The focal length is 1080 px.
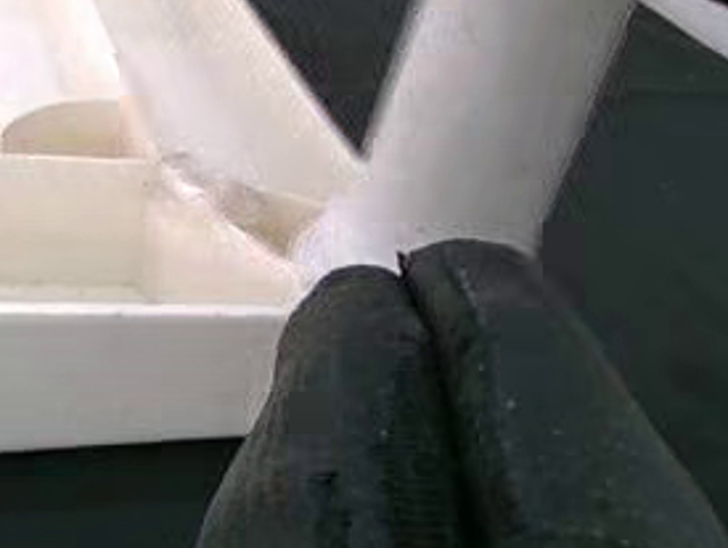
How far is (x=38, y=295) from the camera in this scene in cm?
23.8

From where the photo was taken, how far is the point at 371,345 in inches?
2.99

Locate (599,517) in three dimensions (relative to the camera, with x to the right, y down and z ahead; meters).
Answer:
(0.013, 0.014, 0.063)

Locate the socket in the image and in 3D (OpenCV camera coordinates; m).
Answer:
(358, 239), at (-0.001, -0.007, 0.217)

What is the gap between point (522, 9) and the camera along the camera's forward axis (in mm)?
181

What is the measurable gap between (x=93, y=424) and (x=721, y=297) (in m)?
0.221

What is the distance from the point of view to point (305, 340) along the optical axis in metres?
0.082

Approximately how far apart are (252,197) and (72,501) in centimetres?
7.6

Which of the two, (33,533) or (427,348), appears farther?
(33,533)

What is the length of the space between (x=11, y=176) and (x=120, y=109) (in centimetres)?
4.0

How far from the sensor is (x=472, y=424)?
0.229 feet

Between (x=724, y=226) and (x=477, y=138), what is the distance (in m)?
0.230

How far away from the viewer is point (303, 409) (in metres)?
0.071

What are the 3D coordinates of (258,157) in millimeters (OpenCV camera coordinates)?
(-30, -34, 310)

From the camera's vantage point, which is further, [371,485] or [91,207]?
[91,207]

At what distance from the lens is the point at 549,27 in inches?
7.19

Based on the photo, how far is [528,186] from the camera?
0.209 metres
